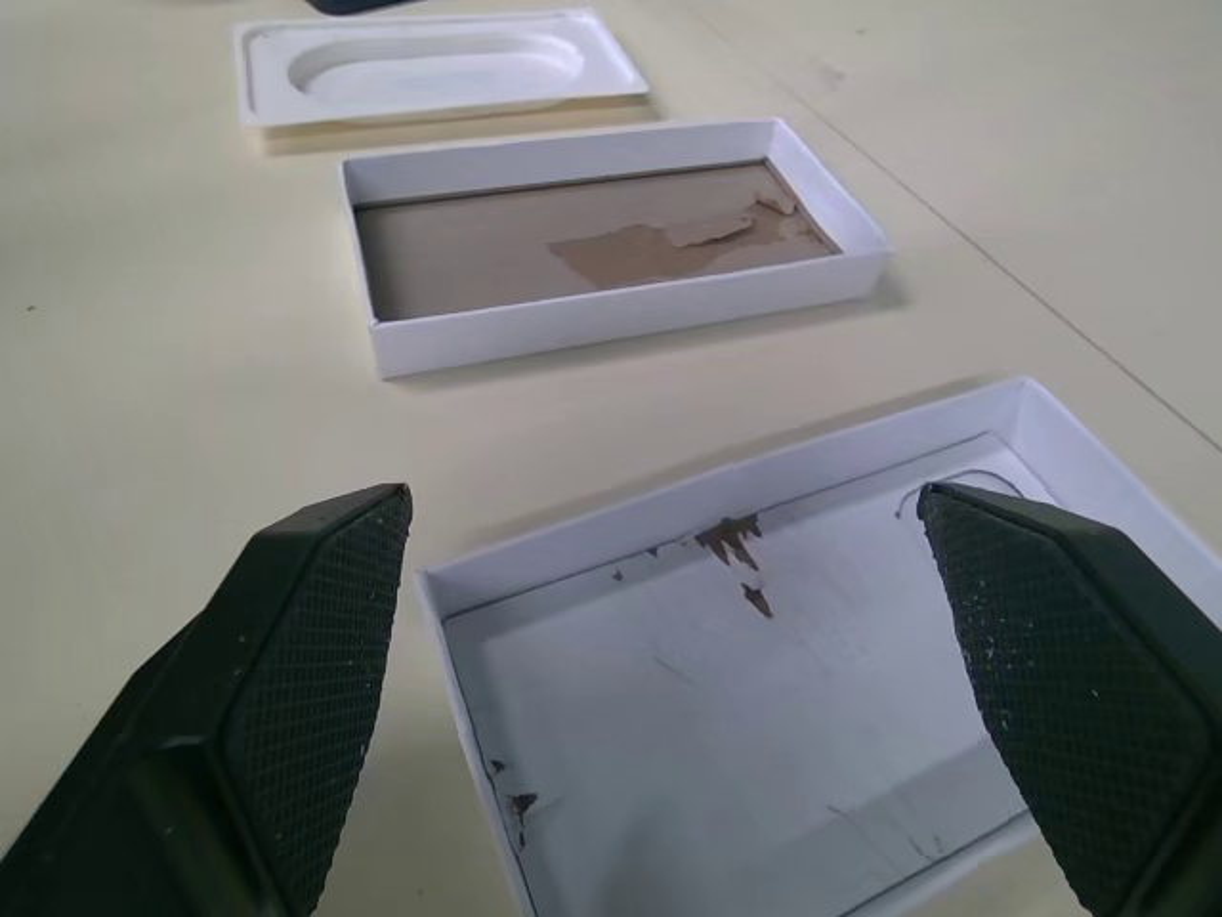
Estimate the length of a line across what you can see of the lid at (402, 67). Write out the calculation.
Real span ≈ 18.5 cm
Endpoints: (240, 75), (627, 57)
Span in the image = sqrt((627 - 240)^2 + (75 - 57)^2) = 387 px
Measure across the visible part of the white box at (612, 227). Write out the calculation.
Real span ≈ 19.0 cm
Endpoints: (361, 269), (843, 189)
Span in the image = sqrt((843 - 361)^2 + (269 - 189)^2) = 489 px
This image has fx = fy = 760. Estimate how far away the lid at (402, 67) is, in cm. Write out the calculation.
Depth = focal length * real span / span in the image = 760 * 18.5 / 387 = 36.3 cm
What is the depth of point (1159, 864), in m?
0.061
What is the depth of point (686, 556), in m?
0.203
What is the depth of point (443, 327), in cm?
22.5
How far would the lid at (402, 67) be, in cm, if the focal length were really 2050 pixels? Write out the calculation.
Depth = focal length * real span / span in the image = 2050 * 18.5 / 387 = 98.0 cm
